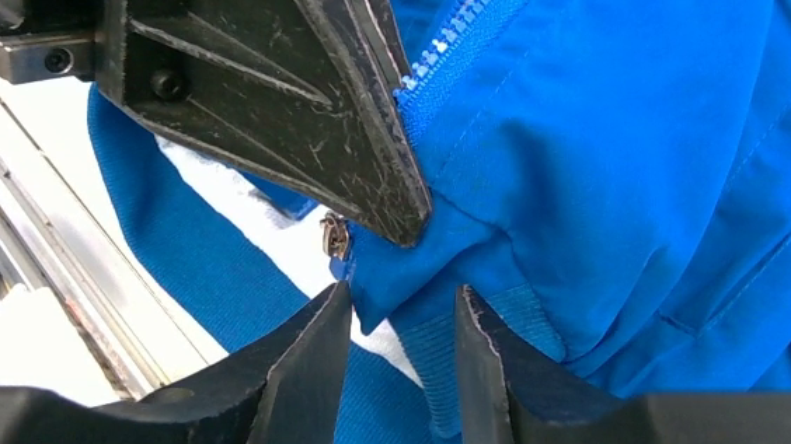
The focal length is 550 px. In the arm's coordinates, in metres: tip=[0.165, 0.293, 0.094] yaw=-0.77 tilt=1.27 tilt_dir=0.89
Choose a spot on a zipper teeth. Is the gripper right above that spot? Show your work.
Zipper teeth: at (406, 93)
Where the gripper would land: (400, 299)
Error right in the image ≈ 0.013 m
Error up in the image ≈ 0.039 m
Image right, in the arm's axes = (cos(yaw), sin(yaw)) = (cos(-0.77), sin(-0.77)) = (0.718, -0.696)
Image up, in the arm's axes = (-sin(yaw), cos(yaw)) = (0.696, 0.718)
Move = error right × image right + error up × image up = 0.013 × (0.718, -0.696) + 0.039 × (0.696, 0.718) = (0.036, 0.019) m
New position = tip + move = (0.165, 0.293) + (0.036, 0.019) = (0.201, 0.312) m
Length of the move = √(0.036² + 0.019²) = 0.041 m
Lined up (within 0.02 m)? 0.041 ≥ 0.02, so no
